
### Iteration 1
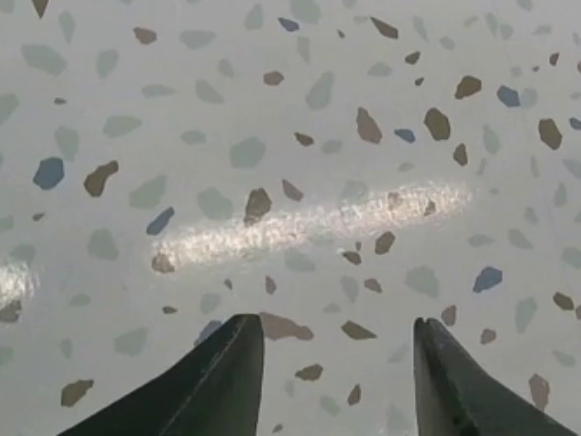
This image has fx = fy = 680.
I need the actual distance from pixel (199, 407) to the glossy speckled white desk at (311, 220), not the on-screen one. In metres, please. 0.252
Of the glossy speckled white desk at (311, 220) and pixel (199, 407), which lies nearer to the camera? pixel (199, 407)

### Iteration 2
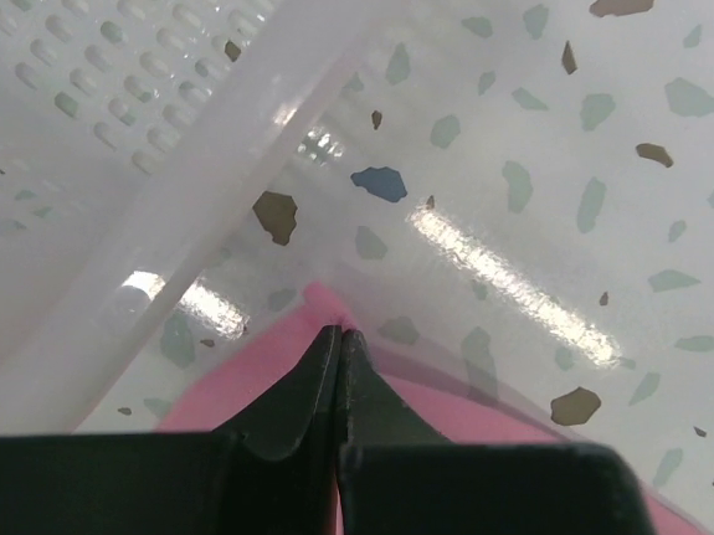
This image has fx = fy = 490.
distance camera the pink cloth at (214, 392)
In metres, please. 0.179
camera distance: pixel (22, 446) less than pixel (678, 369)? yes
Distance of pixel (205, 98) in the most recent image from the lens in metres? 0.165
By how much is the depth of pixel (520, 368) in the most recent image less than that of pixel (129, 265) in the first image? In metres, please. 0.146

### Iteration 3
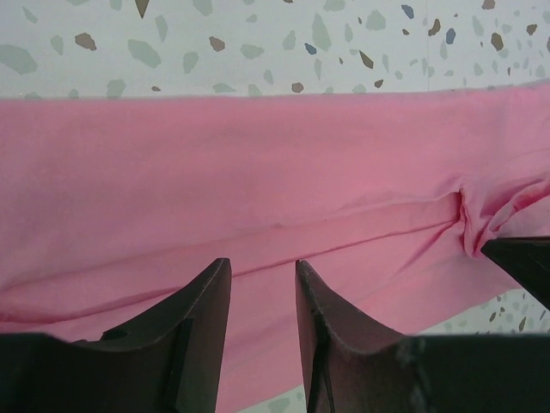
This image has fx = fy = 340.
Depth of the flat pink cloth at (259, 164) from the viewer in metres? 0.247
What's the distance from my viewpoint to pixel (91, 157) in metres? 0.200
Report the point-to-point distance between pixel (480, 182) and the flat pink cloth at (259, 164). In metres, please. 0.244
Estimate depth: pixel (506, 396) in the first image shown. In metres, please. 0.095
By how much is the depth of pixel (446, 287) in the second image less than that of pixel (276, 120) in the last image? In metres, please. 0.075

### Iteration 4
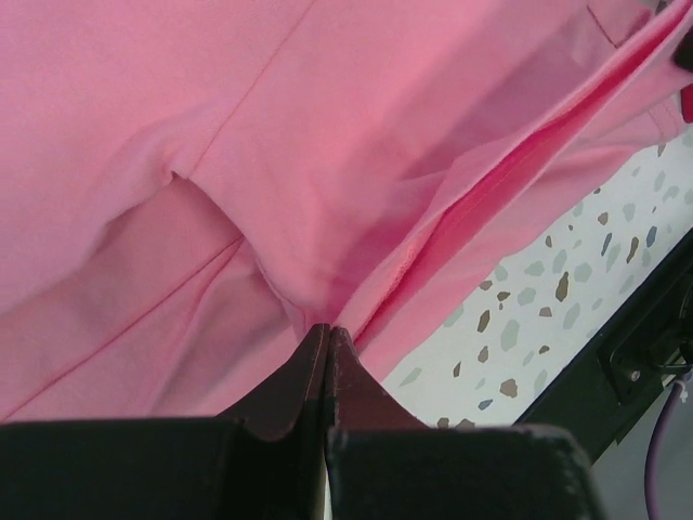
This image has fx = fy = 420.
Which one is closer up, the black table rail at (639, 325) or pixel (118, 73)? pixel (118, 73)
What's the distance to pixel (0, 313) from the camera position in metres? 0.135
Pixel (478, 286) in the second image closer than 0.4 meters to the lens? yes
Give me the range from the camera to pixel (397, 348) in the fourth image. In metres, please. 0.210
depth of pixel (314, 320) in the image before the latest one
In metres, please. 0.082
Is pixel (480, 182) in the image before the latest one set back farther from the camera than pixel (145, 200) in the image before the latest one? yes
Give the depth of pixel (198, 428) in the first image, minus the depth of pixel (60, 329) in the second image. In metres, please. -0.083
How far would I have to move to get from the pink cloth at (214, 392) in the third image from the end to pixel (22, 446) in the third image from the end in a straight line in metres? 0.151
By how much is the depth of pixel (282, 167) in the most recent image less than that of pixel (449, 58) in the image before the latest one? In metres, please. 0.166
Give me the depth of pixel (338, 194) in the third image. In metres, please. 0.280
